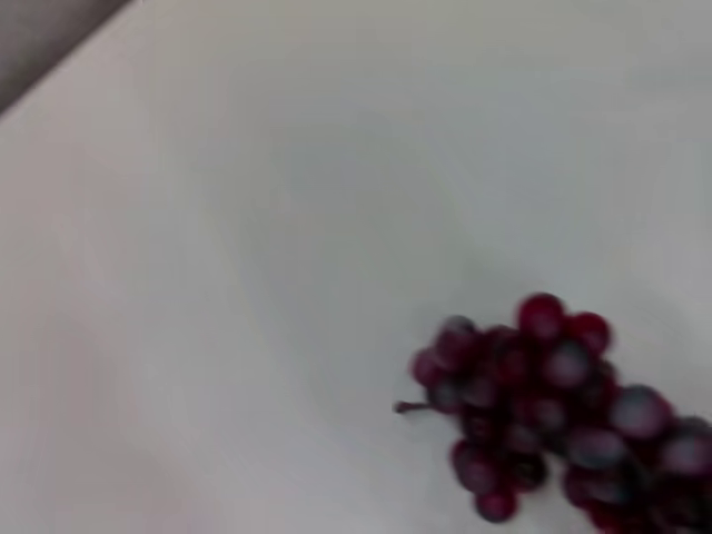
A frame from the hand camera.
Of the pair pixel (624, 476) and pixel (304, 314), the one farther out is pixel (304, 314).
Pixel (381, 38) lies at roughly 39.5 cm from the camera.
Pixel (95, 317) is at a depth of 41.1 cm.
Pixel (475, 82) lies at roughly 36.8 cm from the camera.
